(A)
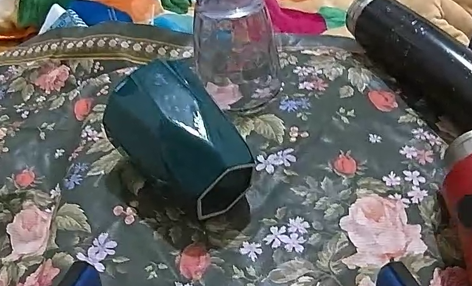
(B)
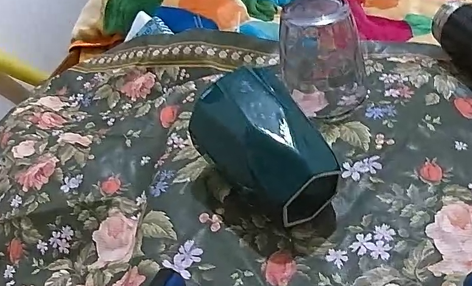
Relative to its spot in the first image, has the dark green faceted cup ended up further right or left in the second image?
right

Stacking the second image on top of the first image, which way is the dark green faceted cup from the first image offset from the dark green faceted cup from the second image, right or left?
left

